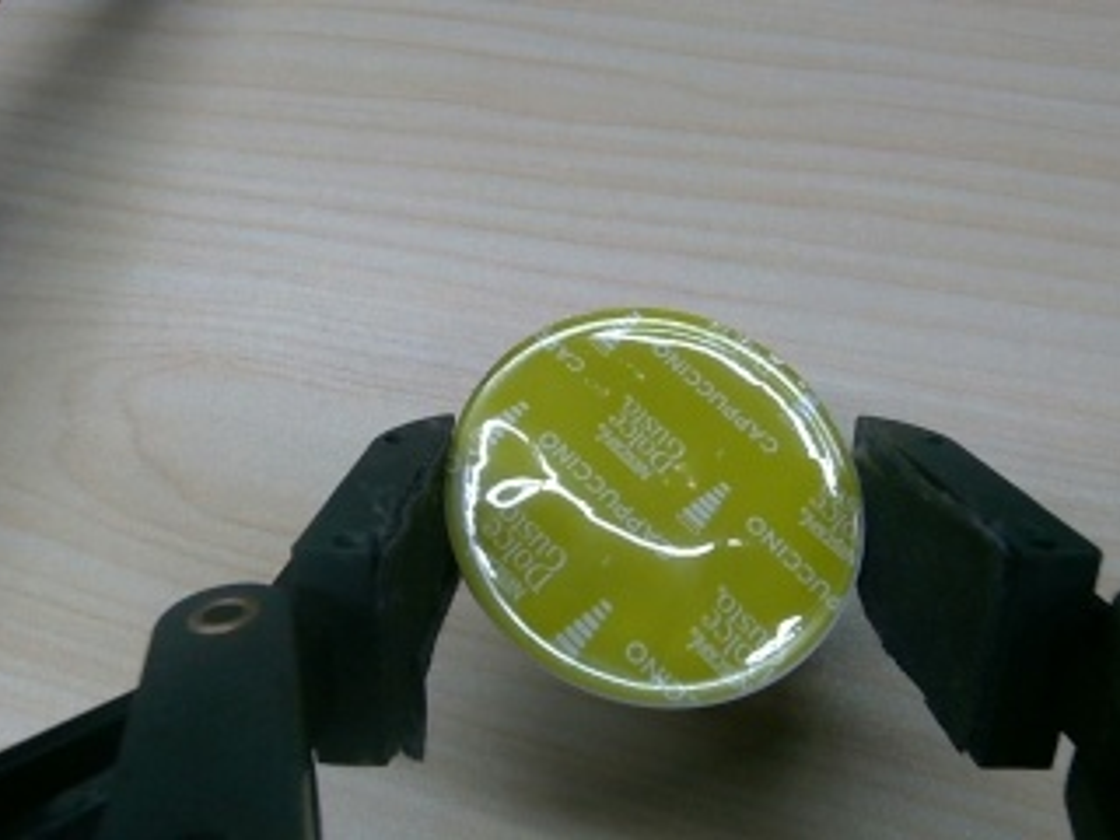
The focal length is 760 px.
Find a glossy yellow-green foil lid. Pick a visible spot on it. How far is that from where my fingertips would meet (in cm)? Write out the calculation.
Where the fingertips would meet: pixel (646, 463), depth ~ 11.2 cm
Glossy yellow-green foil lid: pixel (656, 495), depth ~ 8.2 cm
Ahead = object depth - fingertip depth = 8.2 - 11.2 = -3.0 cm
Right of the fingertips ~ -0.1 cm
Down from the fingertips ~ 0.2 cm
Straight-line distance = sqrt(ahead**2 + right**2 + down**2) = sqrt((-3.0)**2 + (-0.1)**2 + 0.2**2) = 3.0 cm
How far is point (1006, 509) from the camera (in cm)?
7.3
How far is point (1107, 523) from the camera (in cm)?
12.6
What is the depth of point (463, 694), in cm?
11.9
